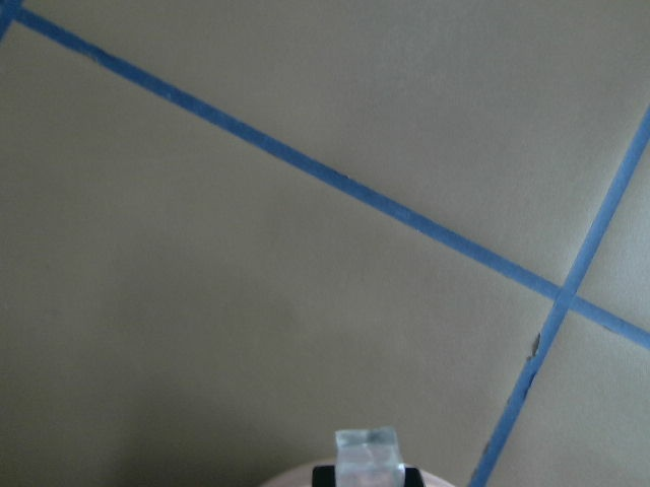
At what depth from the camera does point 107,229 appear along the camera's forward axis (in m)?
0.297

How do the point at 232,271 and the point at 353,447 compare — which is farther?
the point at 232,271

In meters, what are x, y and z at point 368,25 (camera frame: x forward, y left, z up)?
(0.307, -0.027, 0.142)

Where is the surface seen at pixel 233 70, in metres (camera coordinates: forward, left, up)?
(0.303, 0.060, 0.111)

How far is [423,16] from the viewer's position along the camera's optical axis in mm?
309

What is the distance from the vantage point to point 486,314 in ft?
1.007

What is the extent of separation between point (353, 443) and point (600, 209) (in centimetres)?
23.9

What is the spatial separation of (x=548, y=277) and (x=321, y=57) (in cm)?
20.8

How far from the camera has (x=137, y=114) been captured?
0.299 meters

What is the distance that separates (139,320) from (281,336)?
0.090m

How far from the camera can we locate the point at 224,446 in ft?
0.974

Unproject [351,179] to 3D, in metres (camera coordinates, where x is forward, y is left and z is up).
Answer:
(0.305, -0.017, 0.041)

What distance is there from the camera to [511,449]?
1.003 feet

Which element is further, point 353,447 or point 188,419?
point 188,419

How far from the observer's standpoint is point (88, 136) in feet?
0.976

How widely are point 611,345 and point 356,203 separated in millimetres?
194

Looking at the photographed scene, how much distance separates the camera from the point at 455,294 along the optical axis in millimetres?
306

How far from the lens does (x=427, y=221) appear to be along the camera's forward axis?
1.005ft

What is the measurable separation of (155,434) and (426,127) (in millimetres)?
262

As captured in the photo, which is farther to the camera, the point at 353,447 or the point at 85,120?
the point at 85,120

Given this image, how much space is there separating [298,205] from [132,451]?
0.187 metres
